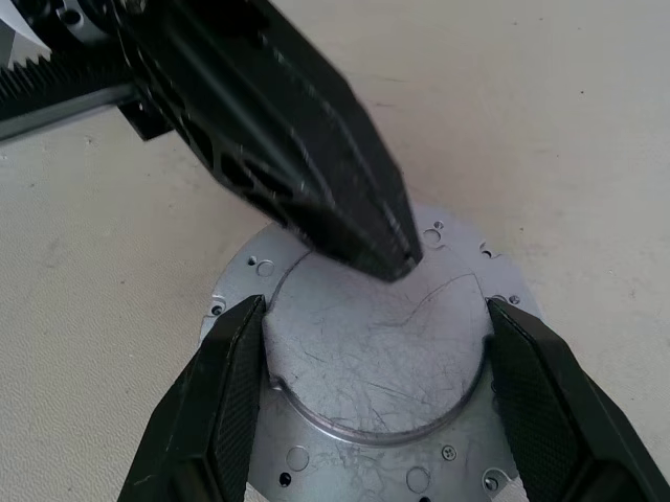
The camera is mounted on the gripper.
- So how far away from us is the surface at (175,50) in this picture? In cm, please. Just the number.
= 7.3
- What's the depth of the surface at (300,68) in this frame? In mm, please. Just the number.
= 71
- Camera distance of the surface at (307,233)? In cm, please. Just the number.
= 7.9
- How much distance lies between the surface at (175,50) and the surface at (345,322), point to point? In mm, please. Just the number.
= 66
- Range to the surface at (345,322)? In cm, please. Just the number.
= 9.7
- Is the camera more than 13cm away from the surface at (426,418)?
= No
